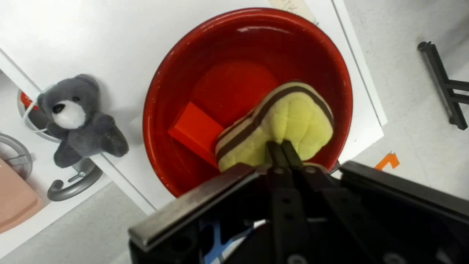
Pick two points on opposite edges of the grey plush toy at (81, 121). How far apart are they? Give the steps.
Real span ≈ 5.7 cm
Opposite edges: (69, 78), (91, 155)
Span in the image = √((91 − 69)² + (155 − 78)²) = 80 px
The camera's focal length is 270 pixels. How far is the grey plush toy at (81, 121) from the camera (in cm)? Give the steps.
Distance from the camera = focal length × real span ÷ span in the image = 270 × 5.7 ÷ 80 = 19.2 cm
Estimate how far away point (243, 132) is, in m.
0.181
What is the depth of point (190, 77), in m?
0.213
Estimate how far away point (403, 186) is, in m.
0.112
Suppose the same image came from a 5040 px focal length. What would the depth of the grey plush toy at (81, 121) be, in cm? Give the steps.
Distance from the camera = focal length × real span ÷ span in the image = 5040 × 5.7 ÷ 80 = 359.1 cm
